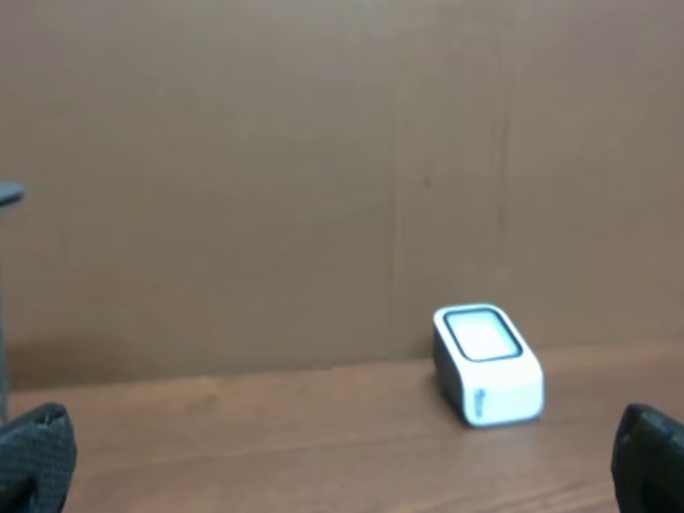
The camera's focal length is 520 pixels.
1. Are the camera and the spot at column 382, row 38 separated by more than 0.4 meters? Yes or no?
Yes.
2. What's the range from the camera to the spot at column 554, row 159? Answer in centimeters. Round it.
65 centimeters.
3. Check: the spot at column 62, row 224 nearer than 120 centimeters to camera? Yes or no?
Yes.
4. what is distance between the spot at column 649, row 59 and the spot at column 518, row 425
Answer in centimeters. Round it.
47 centimeters.
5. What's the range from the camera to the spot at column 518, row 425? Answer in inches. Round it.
21 inches.
